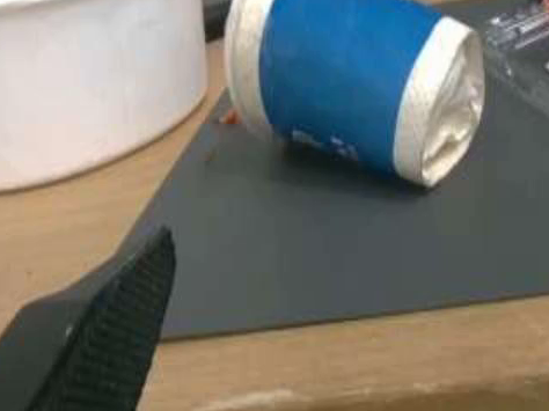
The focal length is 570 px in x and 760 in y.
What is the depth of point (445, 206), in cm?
25.0
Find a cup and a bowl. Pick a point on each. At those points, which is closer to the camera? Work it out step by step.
Cup: at (357, 72), depth ≈ 25.7 cm
Bowl: at (41, 57), depth ≈ 32.3 cm
Depths: 25.7 < 32.3
Answer: cup
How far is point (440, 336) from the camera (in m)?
0.187
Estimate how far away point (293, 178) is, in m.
0.299
